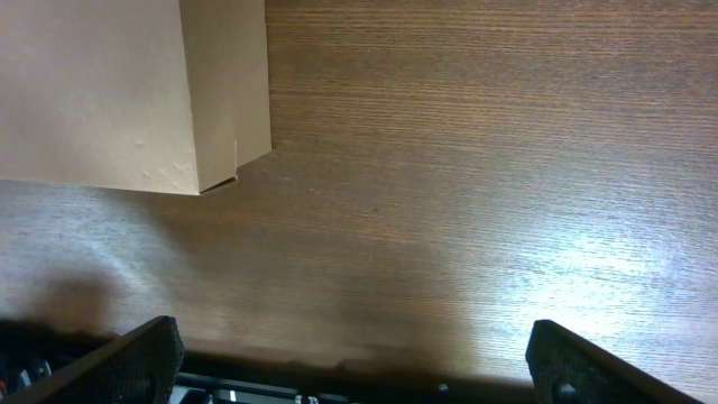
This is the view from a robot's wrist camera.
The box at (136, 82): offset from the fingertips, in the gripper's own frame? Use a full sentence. The fingertips will meet the box at (136, 82) after a gripper-frame move of 0.103 metres left, 0.052 metres up and 0.103 metres forward.
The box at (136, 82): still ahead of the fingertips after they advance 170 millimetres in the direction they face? No
